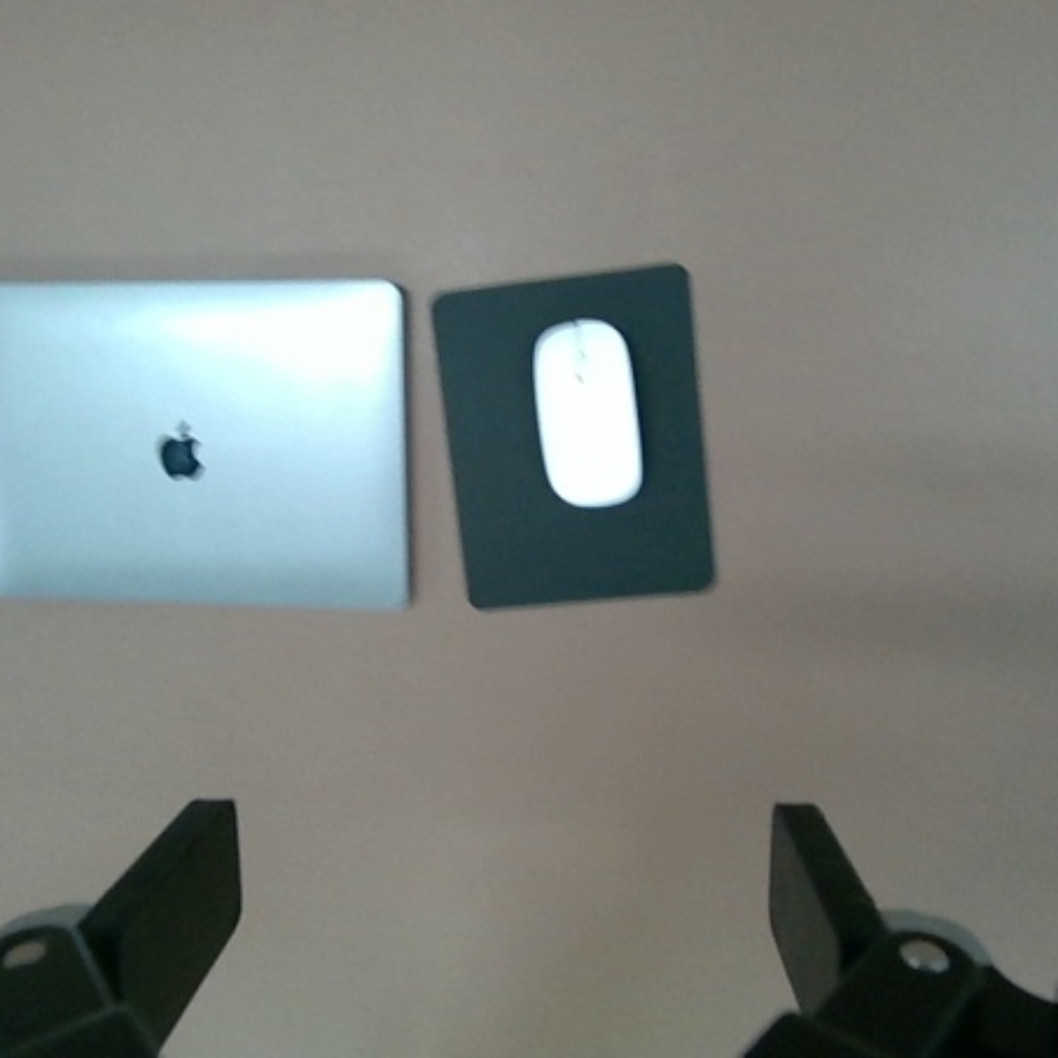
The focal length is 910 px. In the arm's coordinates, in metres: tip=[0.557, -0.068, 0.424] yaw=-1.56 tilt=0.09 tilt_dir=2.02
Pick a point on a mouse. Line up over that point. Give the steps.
Mouse: pixel (582, 358)
Where the gripper would land: (601, 519)
Offset right in the image ~ -0.009 m
Offset up in the image ~ 0.101 m
Image right, in the arm's axes = (cos(yaw), sin(yaw)) = (cos(-1.56), sin(-1.56)) = (0.011, -1.000)
Image up, in the arm's axes = (-sin(yaw), cos(yaw)) = (1.000, 0.011)
Move = offset right * image right + offset up * image up = -0.009 * (0.011, -1.000) + 0.101 * (1.000, 0.011) = (0.101, 0.010) m
Target = tip + move = (0.557, -0.068) + (0.101, 0.010) = (0.658, -0.058) m
Length of the move = sqrt(0.101**2 + 0.010**2) = 0.101 m
Lined up to begin with (within 0.02 m)? 0.101 >= 0.02, so no
